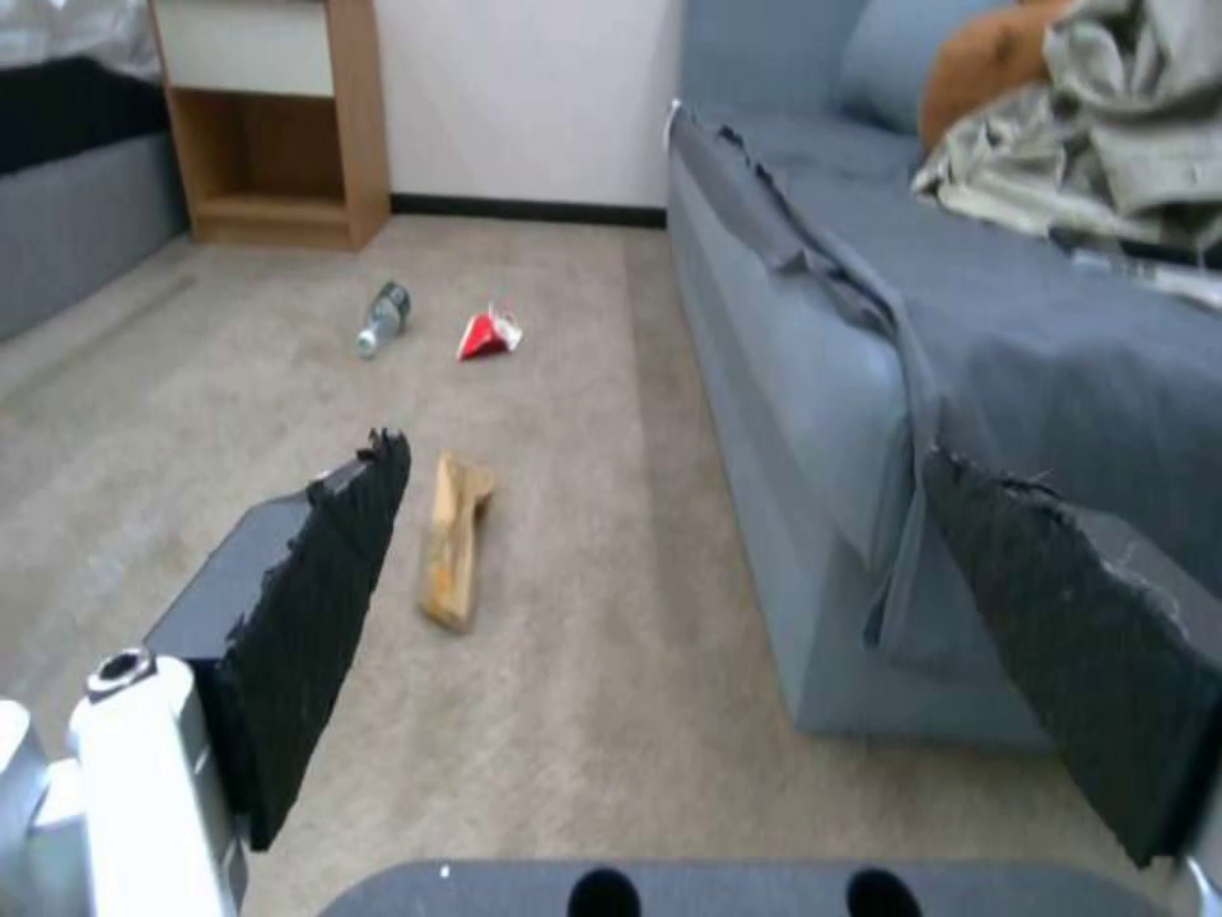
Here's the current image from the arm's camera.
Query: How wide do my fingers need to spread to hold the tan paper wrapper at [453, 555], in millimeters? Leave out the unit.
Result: 56
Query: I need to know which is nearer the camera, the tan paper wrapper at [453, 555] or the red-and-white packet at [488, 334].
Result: tan paper wrapper
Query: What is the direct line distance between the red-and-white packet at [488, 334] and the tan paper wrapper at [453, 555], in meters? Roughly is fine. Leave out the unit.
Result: 0.57
